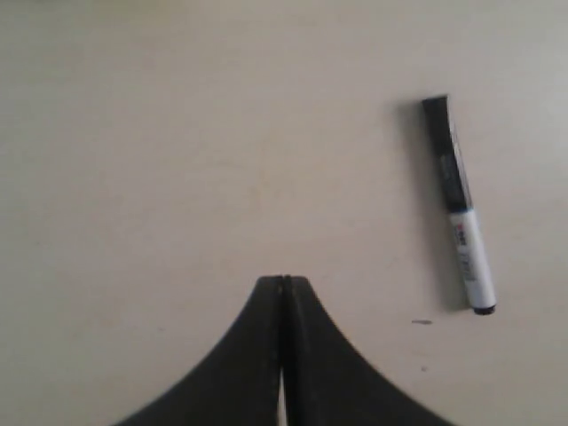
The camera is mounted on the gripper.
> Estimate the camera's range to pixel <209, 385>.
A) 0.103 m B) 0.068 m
B)
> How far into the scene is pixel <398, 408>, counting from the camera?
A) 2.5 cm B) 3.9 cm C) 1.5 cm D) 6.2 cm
D)
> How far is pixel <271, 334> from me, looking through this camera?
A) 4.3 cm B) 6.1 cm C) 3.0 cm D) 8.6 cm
D)
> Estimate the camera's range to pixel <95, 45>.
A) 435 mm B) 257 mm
B)
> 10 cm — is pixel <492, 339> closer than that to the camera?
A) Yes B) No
B)
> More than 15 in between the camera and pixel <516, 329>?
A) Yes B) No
B)
